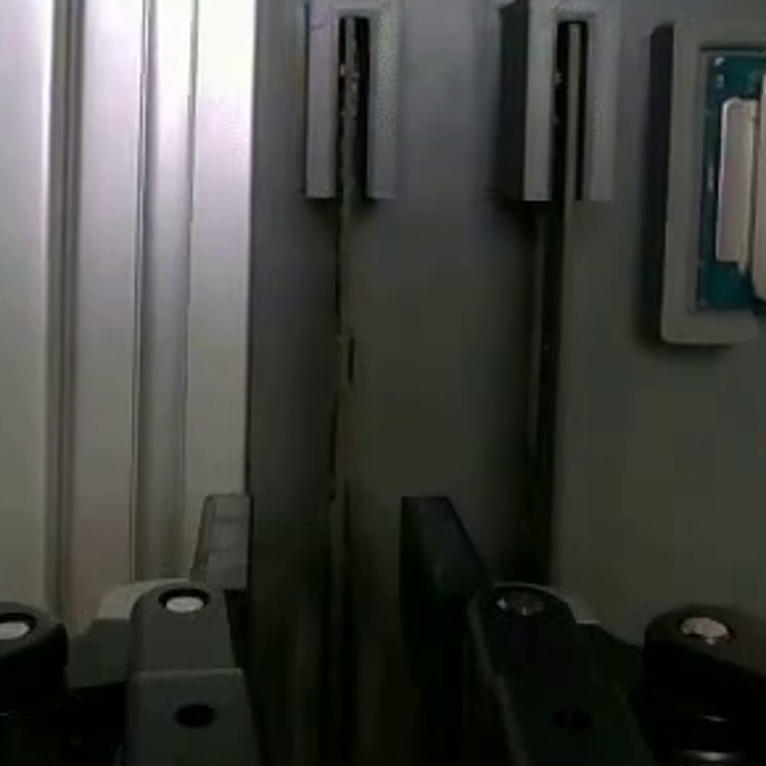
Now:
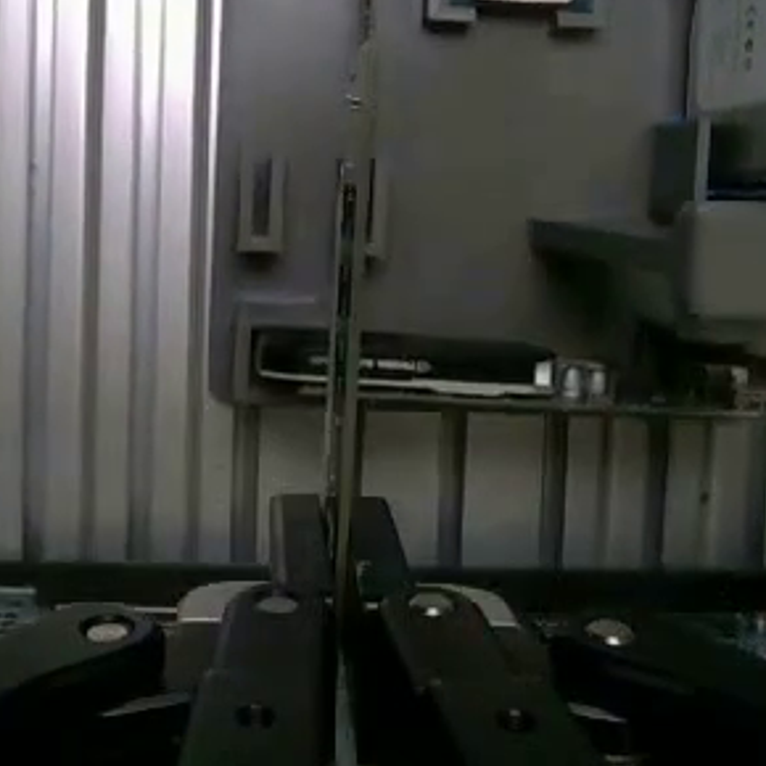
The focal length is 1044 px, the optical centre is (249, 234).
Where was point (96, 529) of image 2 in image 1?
out of view
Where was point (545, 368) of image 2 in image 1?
out of view
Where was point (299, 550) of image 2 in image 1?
on the gripper
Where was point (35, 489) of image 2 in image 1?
out of view
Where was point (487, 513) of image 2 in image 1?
out of view
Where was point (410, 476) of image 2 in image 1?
out of view
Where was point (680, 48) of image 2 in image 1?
out of view
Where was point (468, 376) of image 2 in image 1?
out of view
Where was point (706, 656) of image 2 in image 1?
on the gripper
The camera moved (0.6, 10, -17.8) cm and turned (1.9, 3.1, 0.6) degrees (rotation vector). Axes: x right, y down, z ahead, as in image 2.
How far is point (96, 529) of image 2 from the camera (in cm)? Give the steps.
In image 1: out of view, so can't triangulate
Estimated depth ≈ 39.3 cm
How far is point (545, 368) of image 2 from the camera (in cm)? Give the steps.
In image 1: out of view, so can't triangulate
Estimated depth ≈ 31.7 cm
